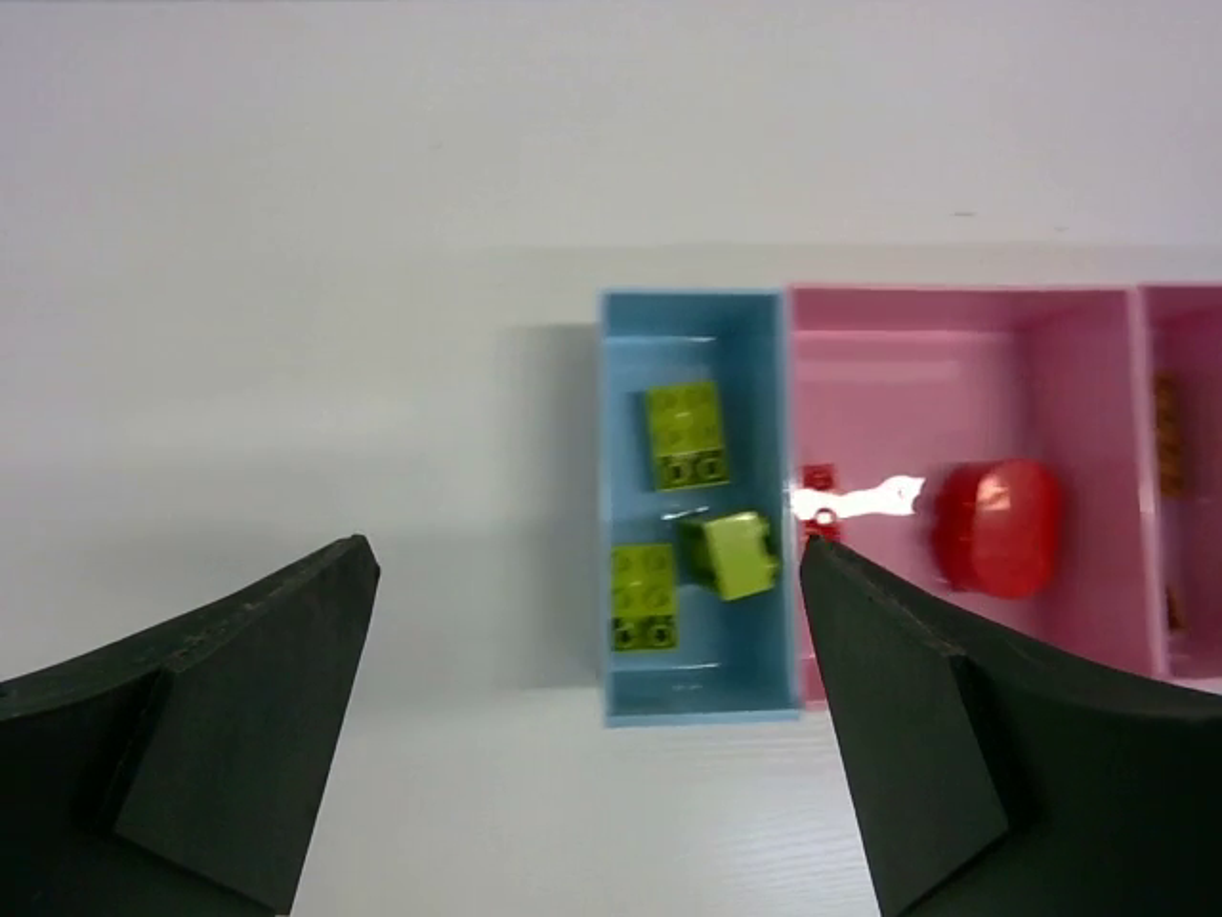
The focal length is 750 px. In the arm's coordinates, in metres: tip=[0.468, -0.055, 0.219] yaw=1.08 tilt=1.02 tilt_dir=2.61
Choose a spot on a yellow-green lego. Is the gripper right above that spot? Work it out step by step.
Yellow-green lego: at (684, 411)
Where the gripper would land: (572, 564)
Error right in the picture ≈ 0.051 m
Error up in the picture ≈ 0.068 m
Picture right, in the arm's axes = (cos(yaw), sin(yaw)) = (cos(1.08), sin(1.08)) = (0.471, 0.882)
Picture up, in the arm's axes = (-sin(yaw), cos(yaw)) = (-0.882, 0.471)
Move = error right × picture right + error up × picture up = 0.051 × (0.471, 0.882) + 0.068 × (-0.882, 0.471) = (-0.036, 0.077) m
New position = tip + move = (0.468, -0.055) + (-0.036, 0.077) = (0.432, 0.022) m
Distance to move = √((-0.036)² + 0.077²) = 0.085 m
Lined up (within 0.02 m)? 0.085 ≥ 0.02, so no
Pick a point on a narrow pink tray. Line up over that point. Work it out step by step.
Narrow pink tray: at (919, 383)
Where the gripper would land: (572, 564)
Error right in the picture ≈ 0.171 m
Error up in the picture ≈ 0.087 m
Picture right, in the arm's axes = (cos(yaw), sin(yaw)) = (cos(1.08), sin(1.08)) = (0.471, 0.882)
Picture up, in the arm's axes = (-sin(yaw), cos(yaw)) = (-0.882, 0.471)
Move = error right × picture right + error up × picture up = 0.171 × (0.471, 0.882) + 0.087 × (-0.882, 0.471) = (0.004, 0.192) m
New position = tip + move = (0.468, -0.055) + (0.004, 0.192) = (0.472, 0.137) m
Distance to move = √(0.004² + 0.192²) = 0.192 m
Lined up to begin with (within 0.02 m)? 0.192 ≥ 0.02, so no
